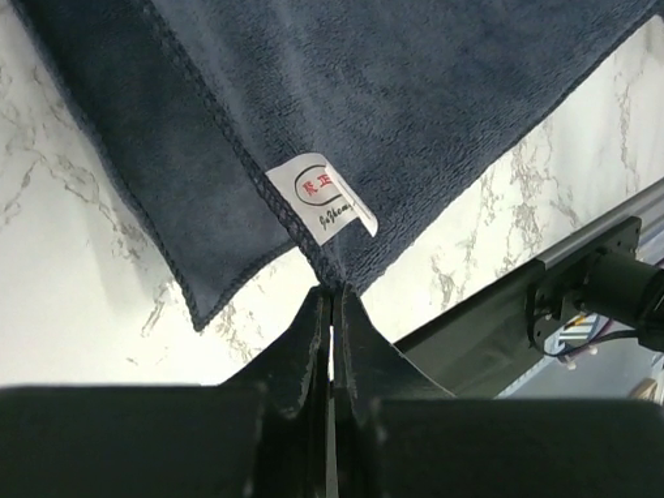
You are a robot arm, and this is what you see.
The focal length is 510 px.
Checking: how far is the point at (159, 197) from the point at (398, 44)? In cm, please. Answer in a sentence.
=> I'd say 12.0 cm.
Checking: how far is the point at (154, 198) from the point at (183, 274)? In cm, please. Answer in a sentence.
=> I'd say 3.7 cm.
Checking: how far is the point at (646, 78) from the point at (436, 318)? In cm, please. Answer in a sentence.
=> I'd say 32.1 cm.
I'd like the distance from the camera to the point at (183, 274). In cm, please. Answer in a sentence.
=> Its depth is about 23.2 cm.
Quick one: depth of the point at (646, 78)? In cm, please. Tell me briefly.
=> Depth: 47.6 cm.
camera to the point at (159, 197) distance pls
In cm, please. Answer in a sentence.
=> It's about 22.0 cm away.
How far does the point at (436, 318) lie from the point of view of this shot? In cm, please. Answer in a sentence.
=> I'd estimate 38.9 cm.
